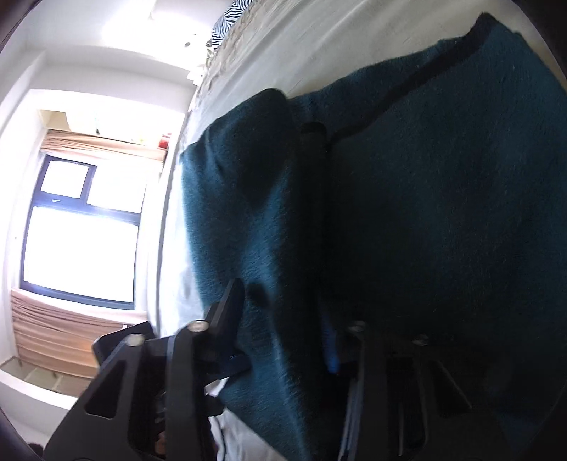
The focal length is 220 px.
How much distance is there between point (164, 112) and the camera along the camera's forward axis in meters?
1.72

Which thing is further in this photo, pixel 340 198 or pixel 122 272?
pixel 122 272

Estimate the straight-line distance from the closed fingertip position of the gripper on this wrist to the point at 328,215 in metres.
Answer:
0.06

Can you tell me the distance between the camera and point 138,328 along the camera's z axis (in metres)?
0.25

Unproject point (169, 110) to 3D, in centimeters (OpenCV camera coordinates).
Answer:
(-103.8, -113.2, 171.7)

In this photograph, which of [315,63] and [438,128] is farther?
[315,63]

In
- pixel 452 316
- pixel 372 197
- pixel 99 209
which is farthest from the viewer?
pixel 99 209

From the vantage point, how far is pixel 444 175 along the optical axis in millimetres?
84

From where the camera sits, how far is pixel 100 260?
1965mm

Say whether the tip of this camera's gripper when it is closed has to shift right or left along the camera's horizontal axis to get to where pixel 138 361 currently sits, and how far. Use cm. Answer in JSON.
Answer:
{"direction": "left", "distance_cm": 4.9}

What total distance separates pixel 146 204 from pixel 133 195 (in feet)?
0.81

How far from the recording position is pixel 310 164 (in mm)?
144

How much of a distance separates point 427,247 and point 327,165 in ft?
0.29

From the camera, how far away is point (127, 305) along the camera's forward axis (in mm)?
2052

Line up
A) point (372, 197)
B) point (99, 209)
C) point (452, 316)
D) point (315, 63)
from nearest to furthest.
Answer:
point (452, 316), point (372, 197), point (315, 63), point (99, 209)

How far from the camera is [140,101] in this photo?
4.999 ft

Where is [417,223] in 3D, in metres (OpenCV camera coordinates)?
(0.072, -0.002, 0.096)

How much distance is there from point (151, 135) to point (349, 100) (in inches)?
104.21

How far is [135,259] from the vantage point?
220.8cm

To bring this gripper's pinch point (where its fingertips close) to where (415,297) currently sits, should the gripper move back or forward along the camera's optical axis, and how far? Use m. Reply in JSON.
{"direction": "back", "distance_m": 0.038}

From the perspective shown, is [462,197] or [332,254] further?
[332,254]

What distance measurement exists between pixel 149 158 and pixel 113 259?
1.28 meters

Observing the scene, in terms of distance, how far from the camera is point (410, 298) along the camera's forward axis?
3.67 inches

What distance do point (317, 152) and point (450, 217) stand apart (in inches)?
3.88

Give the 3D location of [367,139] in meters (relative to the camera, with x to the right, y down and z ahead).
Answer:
(0.058, -0.056, 0.123)

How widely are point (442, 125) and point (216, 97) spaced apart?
0.65 metres

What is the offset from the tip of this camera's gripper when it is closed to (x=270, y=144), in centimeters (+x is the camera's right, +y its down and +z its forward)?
(-0.6, -9.4, 1.5)
